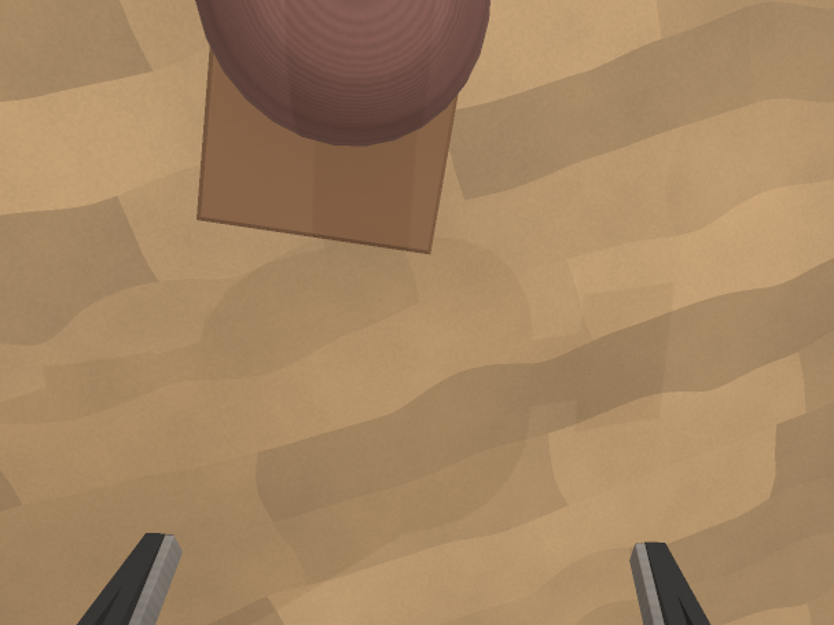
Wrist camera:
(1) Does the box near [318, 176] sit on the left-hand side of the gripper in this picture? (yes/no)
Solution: yes
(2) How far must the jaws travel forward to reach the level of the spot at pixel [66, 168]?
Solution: 2 inches forward.
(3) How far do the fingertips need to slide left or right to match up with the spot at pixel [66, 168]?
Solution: Roughly 3 inches to the left for the spot at pixel [66, 168].
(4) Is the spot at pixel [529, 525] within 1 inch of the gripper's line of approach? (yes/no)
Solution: no
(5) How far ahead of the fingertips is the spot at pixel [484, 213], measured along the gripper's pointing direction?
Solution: 3 inches forward.
